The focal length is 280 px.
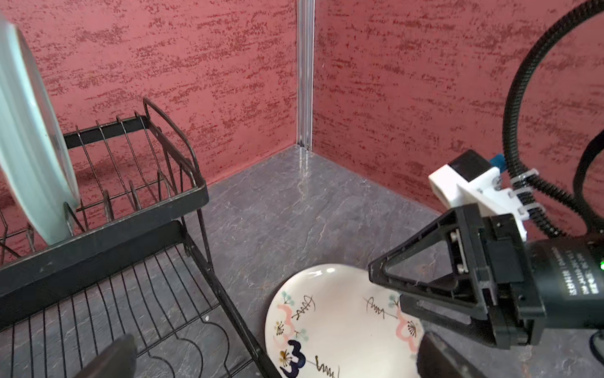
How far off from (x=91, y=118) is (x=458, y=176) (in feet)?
1.79

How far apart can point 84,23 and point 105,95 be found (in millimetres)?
103

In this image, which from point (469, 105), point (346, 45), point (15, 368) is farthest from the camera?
point (346, 45)

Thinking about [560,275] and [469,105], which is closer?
[560,275]

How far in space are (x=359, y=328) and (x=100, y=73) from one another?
0.54 metres

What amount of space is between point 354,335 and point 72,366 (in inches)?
13.84

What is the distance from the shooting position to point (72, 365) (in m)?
0.33

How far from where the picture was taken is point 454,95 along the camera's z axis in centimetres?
55.9

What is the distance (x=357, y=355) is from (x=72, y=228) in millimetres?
329

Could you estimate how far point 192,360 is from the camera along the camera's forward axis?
0.34 m

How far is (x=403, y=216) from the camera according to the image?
591mm

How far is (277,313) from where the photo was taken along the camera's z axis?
38.8 cm

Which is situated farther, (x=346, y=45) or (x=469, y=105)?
(x=346, y=45)

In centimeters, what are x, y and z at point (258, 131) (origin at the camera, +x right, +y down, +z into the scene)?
(-12.0, -14.2, 74.8)

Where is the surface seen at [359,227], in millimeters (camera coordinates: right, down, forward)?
(107, 68, 561)

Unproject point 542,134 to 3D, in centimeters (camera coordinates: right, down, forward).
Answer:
(38.3, -8.2, 49.5)

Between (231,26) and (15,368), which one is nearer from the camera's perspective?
(15,368)

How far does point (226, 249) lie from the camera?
0.51m

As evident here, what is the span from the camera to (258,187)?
662 mm

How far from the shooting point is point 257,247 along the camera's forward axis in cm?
51.5

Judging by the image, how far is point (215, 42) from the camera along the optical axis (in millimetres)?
570

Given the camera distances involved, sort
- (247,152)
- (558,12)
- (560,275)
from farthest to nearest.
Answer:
(247,152)
(558,12)
(560,275)

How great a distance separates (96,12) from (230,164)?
389mm
